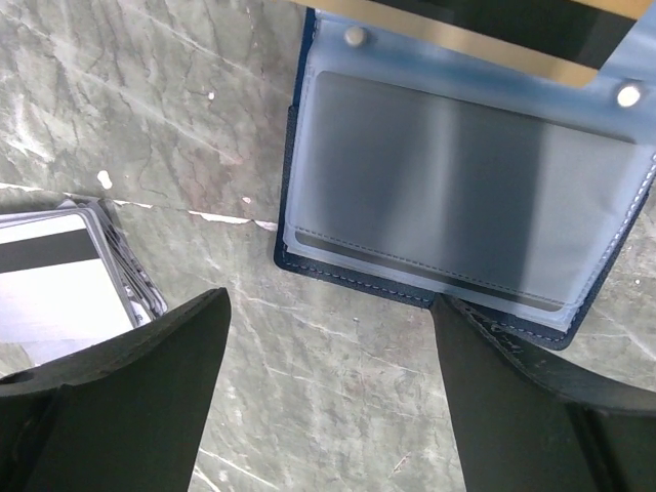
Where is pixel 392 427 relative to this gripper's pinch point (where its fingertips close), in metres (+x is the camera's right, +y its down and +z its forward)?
(0.026, 0.057, 0.033)

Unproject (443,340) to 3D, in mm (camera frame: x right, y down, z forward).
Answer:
(36, 30, 136)

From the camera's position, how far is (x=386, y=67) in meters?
0.118

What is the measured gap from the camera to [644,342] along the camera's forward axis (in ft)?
0.446

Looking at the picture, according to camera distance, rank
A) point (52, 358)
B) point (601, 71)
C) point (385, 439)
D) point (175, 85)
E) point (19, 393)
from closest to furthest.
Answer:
point (19, 393), point (601, 71), point (175, 85), point (385, 439), point (52, 358)

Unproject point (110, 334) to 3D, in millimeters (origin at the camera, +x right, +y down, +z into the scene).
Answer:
(-93, 38, 193)

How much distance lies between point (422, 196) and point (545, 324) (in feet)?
0.189

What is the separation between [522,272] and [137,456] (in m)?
0.108

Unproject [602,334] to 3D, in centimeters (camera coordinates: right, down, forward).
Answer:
(9.0, 2.9, 13.9)

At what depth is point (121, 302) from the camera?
182 mm

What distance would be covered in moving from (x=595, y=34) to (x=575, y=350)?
0.099 meters

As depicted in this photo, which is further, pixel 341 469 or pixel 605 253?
pixel 341 469

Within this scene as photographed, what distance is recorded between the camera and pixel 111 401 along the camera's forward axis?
78 mm

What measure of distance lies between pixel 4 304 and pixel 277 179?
14.8 centimetres

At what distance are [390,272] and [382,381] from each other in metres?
0.057

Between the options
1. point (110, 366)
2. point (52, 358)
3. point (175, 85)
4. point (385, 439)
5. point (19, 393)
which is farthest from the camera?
point (52, 358)

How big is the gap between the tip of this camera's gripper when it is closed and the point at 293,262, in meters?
0.022

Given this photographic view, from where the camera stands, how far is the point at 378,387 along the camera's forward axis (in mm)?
176

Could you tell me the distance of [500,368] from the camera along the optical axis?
8.4cm

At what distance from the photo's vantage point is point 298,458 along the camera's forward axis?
8.16 inches

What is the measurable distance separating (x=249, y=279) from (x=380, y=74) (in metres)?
0.092

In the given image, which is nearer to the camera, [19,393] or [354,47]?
[19,393]

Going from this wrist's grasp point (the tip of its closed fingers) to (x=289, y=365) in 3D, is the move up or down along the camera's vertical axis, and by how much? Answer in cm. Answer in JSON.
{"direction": "down", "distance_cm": 3.2}

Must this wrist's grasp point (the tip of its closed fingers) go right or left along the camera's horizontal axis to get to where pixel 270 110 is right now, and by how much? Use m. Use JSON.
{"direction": "left", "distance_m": 0.020}

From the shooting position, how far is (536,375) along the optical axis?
77 mm

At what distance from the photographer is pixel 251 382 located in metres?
0.196
